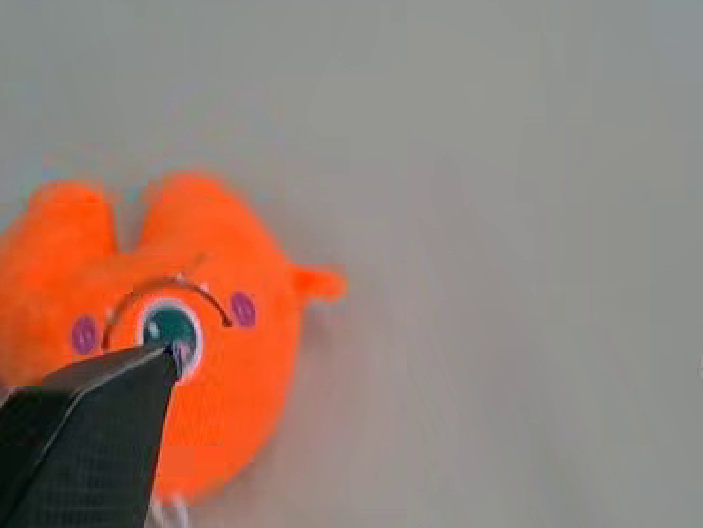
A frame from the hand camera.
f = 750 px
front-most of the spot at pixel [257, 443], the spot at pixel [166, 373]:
The spot at pixel [166, 373].
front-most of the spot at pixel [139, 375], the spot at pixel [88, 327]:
The spot at pixel [139, 375].
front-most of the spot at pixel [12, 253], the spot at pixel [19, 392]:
The spot at pixel [19, 392].
